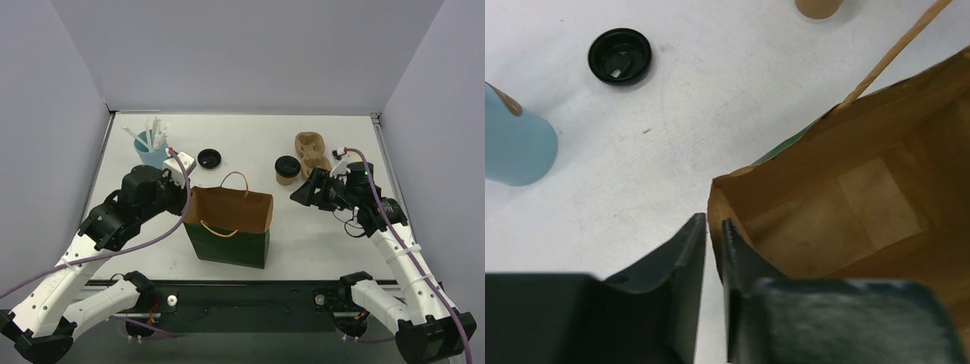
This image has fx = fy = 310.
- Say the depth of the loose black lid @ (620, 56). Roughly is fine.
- Around 44 cm.
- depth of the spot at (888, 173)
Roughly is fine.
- I'd say 38 cm.
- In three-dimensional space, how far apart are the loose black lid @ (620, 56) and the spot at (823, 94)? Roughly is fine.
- The distance is about 30 cm.
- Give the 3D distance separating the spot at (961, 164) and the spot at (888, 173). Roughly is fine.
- About 9 cm.
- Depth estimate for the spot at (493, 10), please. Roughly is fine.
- 47 cm.
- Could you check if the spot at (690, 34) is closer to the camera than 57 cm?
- Yes
